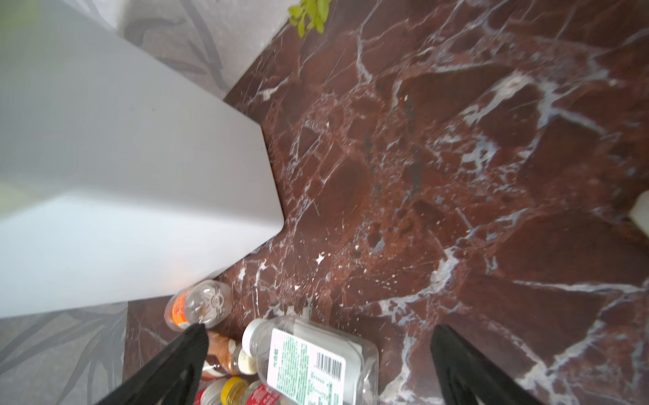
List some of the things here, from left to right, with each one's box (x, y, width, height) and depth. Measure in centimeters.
white plastic object: [0, 0, 284, 317]; 18.3 cm
clear plastic bottle: [164, 280, 69, 51]; 33.9 cm
clear plastic bottle: [201, 331, 56, 49]; 29.8 cm
white plastic object: [235, 350, 23, 25]; 28.2 cm
white plastic object: [241, 318, 25, 38]; 28.0 cm
clear plastic bottle: [242, 315, 137, 90]; 21.7 cm

